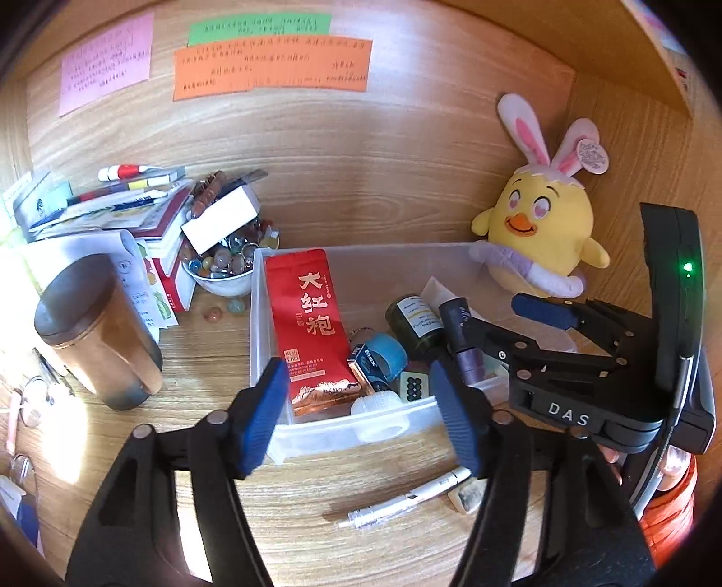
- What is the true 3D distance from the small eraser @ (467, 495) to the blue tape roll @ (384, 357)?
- Around 131 mm.
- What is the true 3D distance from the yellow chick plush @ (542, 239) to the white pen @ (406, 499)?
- Around 298 mm.
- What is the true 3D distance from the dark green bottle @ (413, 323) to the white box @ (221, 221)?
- Around 200 mm.
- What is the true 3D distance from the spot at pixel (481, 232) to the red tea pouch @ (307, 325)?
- Around 296 mm.
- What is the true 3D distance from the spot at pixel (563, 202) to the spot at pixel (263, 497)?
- Around 412 mm.
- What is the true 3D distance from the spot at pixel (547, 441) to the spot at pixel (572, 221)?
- Around 296 mm.
